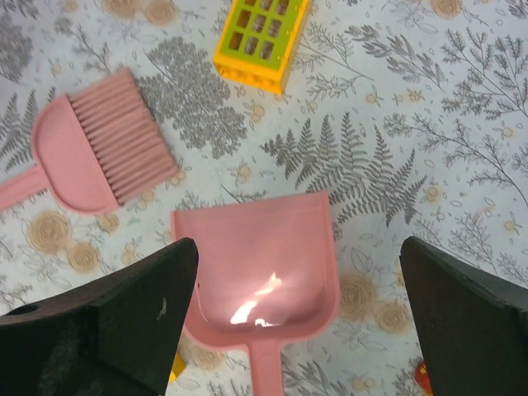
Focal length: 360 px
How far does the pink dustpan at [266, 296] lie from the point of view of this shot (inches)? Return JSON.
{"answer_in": 12.9}

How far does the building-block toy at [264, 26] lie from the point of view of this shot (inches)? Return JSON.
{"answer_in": 12.4}

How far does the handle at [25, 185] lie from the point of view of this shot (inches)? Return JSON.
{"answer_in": 13.2}

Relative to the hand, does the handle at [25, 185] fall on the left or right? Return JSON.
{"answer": "left"}

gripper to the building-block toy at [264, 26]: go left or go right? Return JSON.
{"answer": "left"}

